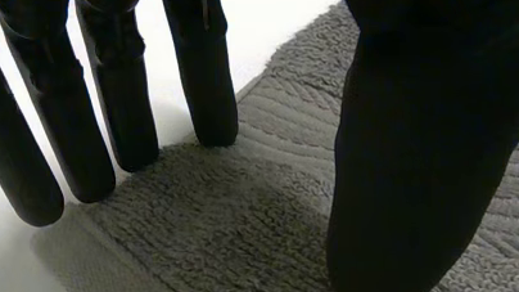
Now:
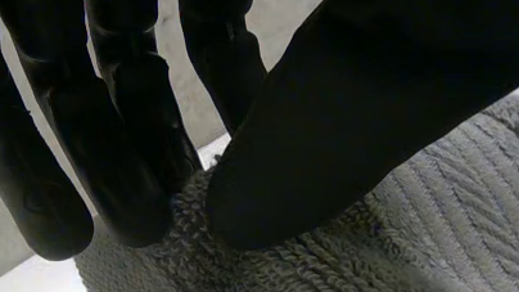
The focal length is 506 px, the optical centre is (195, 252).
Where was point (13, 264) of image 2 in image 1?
out of view
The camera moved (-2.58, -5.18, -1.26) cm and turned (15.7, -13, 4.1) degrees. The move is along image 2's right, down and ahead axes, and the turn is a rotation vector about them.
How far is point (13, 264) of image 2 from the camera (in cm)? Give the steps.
Same point in image 1: out of view, so can't triangulate
Estimated depth ≈ 62.9 cm
